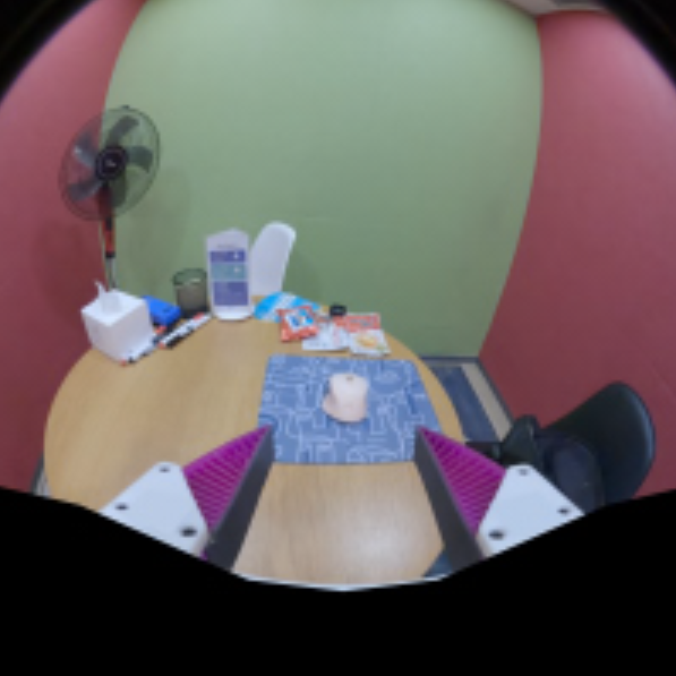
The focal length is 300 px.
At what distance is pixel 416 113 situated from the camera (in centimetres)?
102.6

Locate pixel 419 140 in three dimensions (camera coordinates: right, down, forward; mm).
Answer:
(373, -899, 1108)

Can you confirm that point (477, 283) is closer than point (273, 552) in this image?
No

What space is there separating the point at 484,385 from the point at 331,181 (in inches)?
58.14

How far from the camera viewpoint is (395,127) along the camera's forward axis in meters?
1.07

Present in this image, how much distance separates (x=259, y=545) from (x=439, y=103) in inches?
63.34

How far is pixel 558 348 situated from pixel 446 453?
140.9 cm

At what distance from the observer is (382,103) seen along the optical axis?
99.9 centimetres

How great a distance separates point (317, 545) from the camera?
0.29 m

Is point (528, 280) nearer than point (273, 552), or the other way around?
point (273, 552)

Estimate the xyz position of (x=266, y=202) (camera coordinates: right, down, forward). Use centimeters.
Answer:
(-33.5, -62.6, 125.1)

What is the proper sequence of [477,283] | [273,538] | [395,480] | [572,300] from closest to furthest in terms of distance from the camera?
[273,538]
[395,480]
[572,300]
[477,283]

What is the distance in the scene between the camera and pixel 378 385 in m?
0.55

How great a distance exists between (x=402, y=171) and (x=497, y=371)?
1271 mm

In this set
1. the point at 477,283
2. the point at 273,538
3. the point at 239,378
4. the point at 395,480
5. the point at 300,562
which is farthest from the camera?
the point at 477,283

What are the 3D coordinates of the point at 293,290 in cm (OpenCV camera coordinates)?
(-23.1, -24.6, 152.6)

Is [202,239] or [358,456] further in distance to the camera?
[202,239]

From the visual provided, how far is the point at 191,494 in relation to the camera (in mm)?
86

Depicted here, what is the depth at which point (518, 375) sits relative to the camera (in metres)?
1.43

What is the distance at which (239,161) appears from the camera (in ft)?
3.69

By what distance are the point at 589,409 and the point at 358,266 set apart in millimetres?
1215

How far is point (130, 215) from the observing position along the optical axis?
1.18m

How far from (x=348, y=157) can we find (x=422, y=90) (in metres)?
0.51
